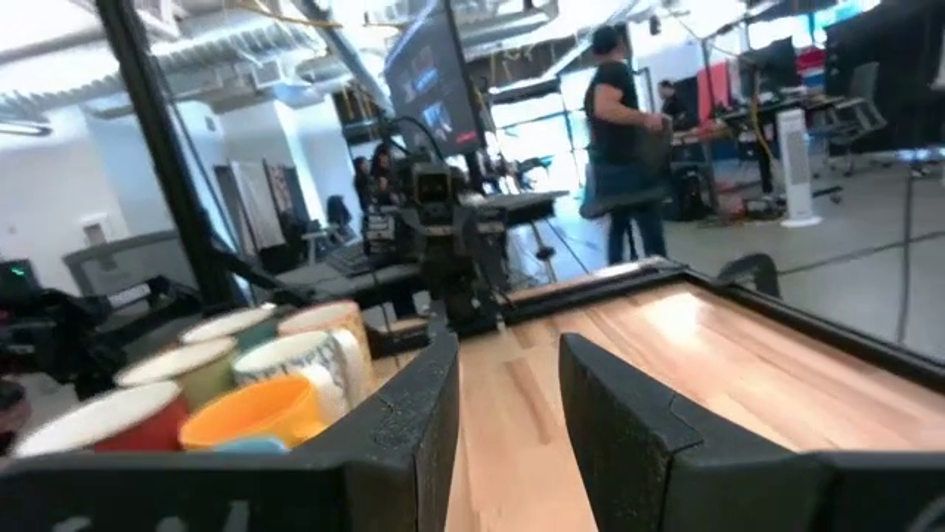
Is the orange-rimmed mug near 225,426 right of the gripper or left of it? Left.
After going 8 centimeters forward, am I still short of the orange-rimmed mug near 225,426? Yes.
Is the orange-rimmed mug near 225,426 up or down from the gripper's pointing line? Down.
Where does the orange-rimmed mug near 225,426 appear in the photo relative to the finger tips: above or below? Below.
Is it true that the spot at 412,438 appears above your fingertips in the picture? No.
